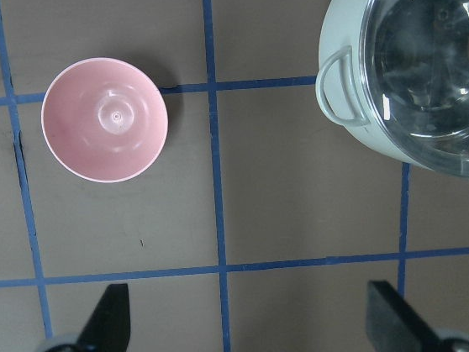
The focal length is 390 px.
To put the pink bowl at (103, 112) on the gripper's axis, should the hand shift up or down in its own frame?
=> Shift up.
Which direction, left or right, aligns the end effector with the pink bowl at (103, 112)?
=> Left for the pink bowl at (103, 112).
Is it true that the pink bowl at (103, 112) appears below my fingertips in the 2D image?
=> No.
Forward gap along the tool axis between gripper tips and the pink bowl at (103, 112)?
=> 30.9 centimeters ahead.
